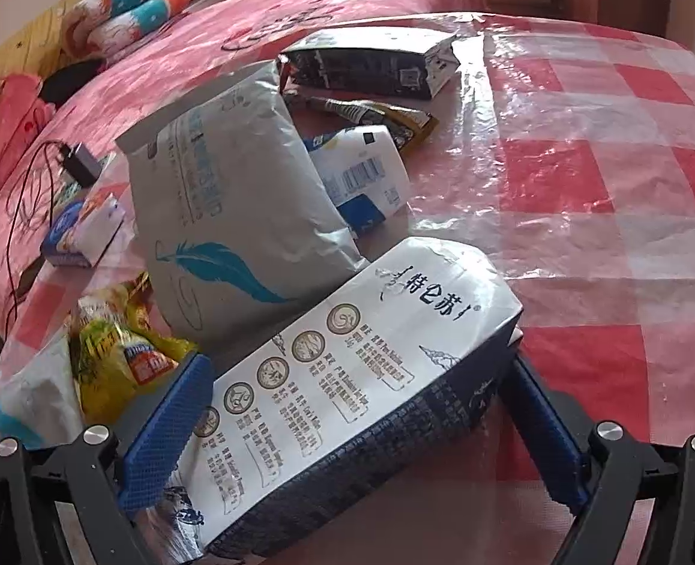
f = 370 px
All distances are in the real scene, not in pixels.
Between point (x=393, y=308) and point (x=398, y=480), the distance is 5.7 cm.
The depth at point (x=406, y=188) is 14.9 cm.
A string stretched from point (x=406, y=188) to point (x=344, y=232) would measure 4.0 cm.
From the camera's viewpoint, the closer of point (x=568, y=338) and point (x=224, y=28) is point (x=568, y=338).
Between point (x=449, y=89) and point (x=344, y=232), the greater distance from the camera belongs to point (x=449, y=89).
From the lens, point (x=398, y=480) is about 10.8 cm away.
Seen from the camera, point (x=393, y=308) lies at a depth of 10.5 cm.
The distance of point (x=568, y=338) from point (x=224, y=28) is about 121.3 cm.
